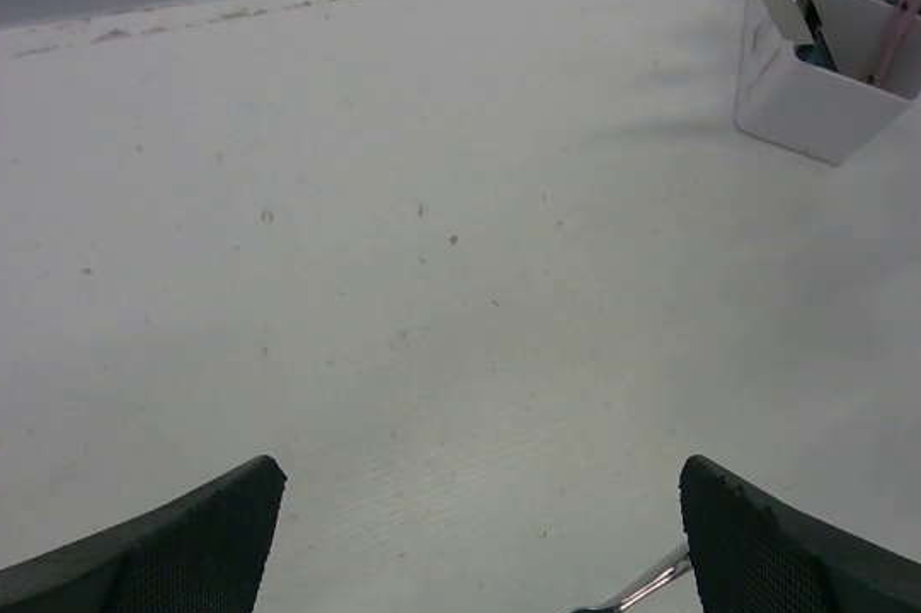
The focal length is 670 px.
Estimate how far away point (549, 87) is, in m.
0.46
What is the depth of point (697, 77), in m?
0.49
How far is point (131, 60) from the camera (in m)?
0.39
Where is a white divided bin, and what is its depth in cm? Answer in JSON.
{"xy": [814, 111], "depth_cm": 45.0}
